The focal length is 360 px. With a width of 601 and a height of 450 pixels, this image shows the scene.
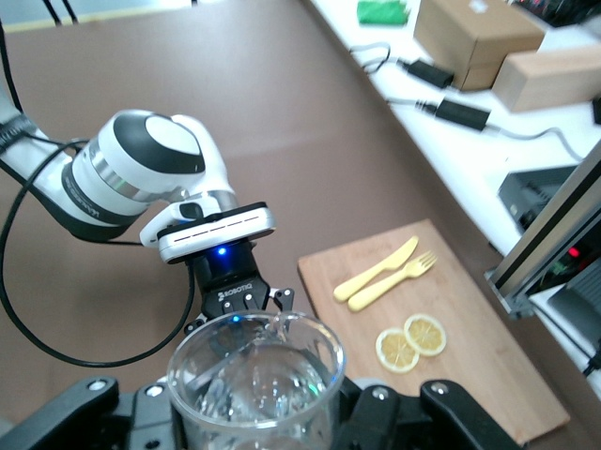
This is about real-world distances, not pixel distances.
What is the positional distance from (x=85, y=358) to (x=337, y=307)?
0.363 meters

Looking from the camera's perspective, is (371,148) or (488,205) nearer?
(488,205)

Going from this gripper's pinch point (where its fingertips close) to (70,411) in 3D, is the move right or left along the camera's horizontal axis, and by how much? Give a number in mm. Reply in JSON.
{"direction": "left", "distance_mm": 51}

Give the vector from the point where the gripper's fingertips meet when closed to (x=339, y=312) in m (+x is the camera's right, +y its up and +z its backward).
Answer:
(0.063, -0.064, -0.356)

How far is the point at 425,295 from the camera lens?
1.753 feet

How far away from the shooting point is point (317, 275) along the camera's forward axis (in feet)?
1.829

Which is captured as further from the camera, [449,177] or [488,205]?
[449,177]

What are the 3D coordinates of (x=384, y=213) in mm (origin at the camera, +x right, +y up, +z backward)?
(146, 24, -651)

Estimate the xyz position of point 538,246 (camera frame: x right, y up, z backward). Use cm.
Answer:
(29.1, -2.4, -44.5)

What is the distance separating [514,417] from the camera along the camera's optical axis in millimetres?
436

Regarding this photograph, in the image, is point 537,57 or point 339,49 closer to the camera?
point 537,57

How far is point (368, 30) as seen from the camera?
1072mm

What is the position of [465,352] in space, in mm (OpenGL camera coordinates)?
(218, -170, -484)

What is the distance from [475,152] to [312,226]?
39.1 centimetres

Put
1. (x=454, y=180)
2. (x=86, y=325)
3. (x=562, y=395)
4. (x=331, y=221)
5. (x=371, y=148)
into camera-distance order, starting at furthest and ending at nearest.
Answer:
1. (x=371, y=148)
2. (x=454, y=180)
3. (x=331, y=221)
4. (x=86, y=325)
5. (x=562, y=395)

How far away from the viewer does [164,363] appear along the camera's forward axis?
50.0 cm

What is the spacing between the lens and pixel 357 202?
26.24 inches

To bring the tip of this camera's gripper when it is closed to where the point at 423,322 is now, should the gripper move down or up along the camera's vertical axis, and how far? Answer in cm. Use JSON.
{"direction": "down", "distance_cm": 7.4}

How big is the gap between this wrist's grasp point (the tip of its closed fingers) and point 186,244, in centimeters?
21.8

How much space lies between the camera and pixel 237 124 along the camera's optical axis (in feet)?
2.665

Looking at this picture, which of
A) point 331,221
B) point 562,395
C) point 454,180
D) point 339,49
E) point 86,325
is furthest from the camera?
point 339,49

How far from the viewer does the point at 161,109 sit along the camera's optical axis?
0.850 m

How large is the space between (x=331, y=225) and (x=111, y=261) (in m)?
0.377

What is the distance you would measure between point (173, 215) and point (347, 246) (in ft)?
0.996

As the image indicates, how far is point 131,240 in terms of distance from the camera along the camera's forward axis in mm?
627

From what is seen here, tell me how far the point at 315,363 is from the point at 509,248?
0.579m

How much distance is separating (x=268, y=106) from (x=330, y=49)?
302mm
